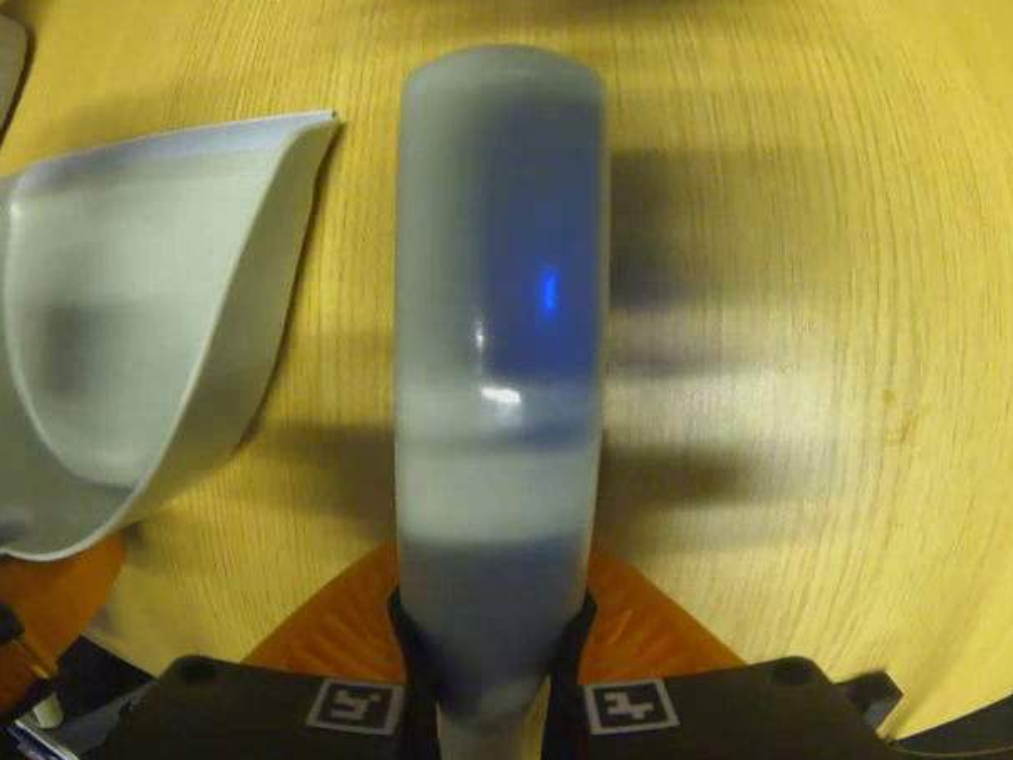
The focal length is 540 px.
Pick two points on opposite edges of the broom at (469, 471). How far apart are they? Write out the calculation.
Real span ≈ 3.6 cm
Edge pixels: (396, 471), (597, 471)
Apparent span = 597 − 396 = 201 px
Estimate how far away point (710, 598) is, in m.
0.13
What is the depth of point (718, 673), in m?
0.07
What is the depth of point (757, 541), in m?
0.13
